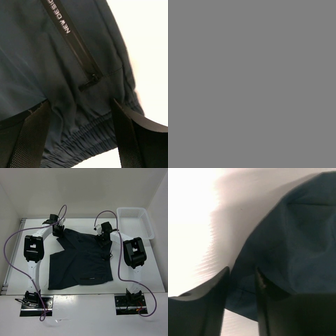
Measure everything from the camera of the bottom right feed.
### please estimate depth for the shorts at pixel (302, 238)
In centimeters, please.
14

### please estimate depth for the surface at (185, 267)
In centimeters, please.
15

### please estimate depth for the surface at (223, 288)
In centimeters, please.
12

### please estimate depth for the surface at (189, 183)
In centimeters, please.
12

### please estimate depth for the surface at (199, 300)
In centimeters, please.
6

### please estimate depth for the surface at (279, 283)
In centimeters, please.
15

